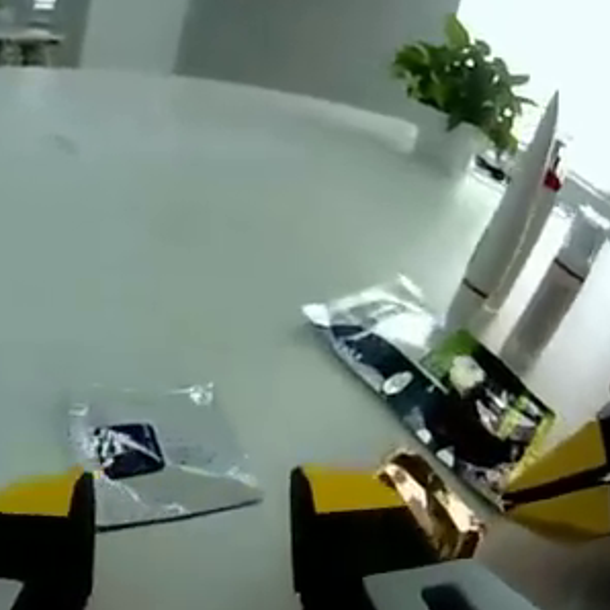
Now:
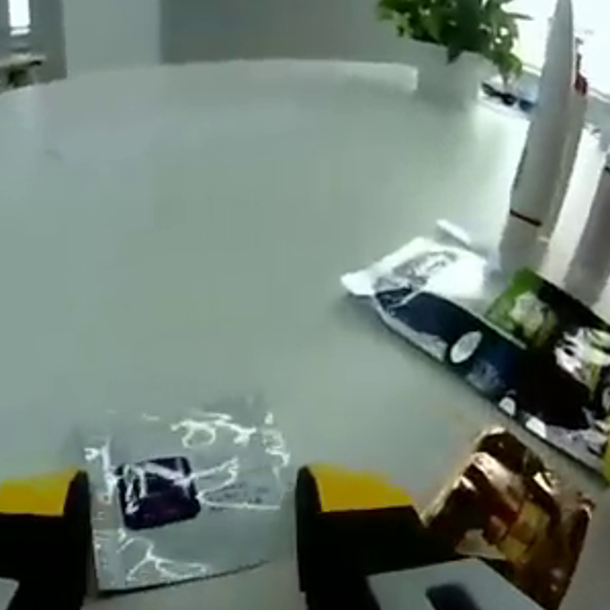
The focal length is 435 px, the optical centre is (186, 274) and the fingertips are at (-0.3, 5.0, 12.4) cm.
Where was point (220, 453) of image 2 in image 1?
[181, 426]
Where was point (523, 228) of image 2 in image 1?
[470, 296]
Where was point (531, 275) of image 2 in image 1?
[469, 338]
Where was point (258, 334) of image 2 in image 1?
[226, 341]
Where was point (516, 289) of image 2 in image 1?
[454, 347]
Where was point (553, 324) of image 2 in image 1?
[478, 380]
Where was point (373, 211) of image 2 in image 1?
[344, 257]
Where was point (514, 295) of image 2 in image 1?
[453, 353]
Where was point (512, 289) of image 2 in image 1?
[450, 346]
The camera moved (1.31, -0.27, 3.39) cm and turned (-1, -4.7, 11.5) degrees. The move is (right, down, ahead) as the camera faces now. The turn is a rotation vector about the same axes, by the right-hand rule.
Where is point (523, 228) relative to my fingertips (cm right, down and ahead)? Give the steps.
Match in image 1: (470, 296)
Lens distortion: too large to triangulate
Depth ~ 20.4 cm
Right of the camera ~ 20.4 cm
Down from the camera ~ -2.8 cm
From the fingertips = (right, down, depth) - fingertips = (20.4, -2.8, 20.4) - (-0.3, 5.0, 12.4) = (20.7, -7.8, 8.0) cm
If I closed now, would that point be between the fingertips? no
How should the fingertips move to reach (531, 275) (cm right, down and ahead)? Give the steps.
Match in image 1: (469, 338)
Lens distortion: too large to triangulate
Depth ~ 19.8 cm
Right of the camera ~ 20.5 cm
Down from the camera ~ 0.1 cm
From the fingertips = (right, down, depth) - fingertips = (20.5, 0.1, 19.8) - (-0.3, 5.0, 12.4) = (20.8, -4.9, 7.4) cm
If I closed now, would that point be between the fingertips? no
